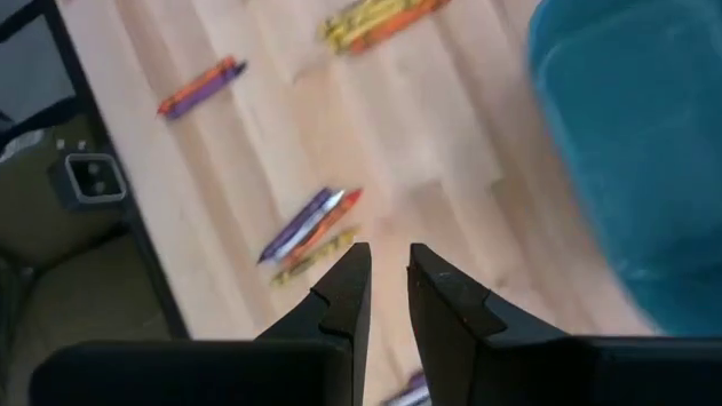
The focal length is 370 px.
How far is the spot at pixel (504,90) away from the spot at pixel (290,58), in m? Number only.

0.174

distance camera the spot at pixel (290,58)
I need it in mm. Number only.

312

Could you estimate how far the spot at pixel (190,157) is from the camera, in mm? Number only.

343

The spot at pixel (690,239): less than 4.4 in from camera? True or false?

false

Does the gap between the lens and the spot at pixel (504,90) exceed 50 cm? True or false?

false

